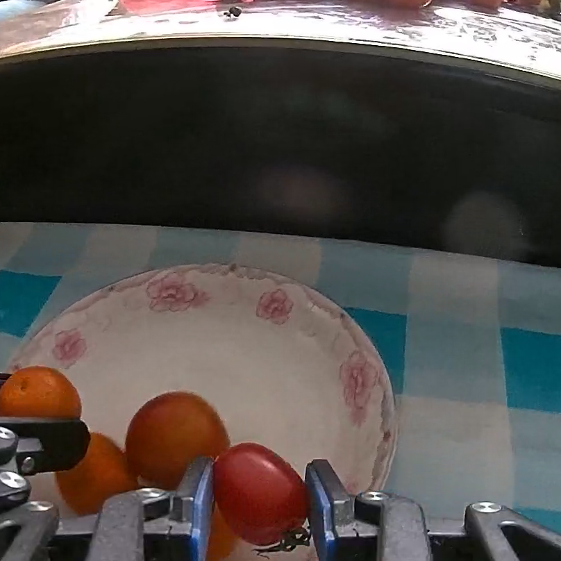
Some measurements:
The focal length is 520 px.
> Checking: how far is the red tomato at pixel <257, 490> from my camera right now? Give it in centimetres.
Around 13.2 cm.
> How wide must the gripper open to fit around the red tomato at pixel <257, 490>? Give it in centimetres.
It measures about 2.3 cm.
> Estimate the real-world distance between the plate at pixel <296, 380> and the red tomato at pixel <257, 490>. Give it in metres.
About 0.124 m apart.
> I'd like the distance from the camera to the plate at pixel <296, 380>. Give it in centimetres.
The depth is 25.2 cm.
